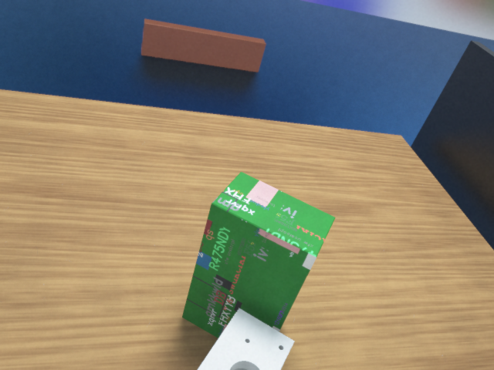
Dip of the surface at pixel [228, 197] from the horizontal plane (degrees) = 0
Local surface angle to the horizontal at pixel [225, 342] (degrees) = 0
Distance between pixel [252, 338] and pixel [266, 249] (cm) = 7.6
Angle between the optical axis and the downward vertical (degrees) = 53
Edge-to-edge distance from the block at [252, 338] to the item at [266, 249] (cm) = 1.5
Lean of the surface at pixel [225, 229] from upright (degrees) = 0
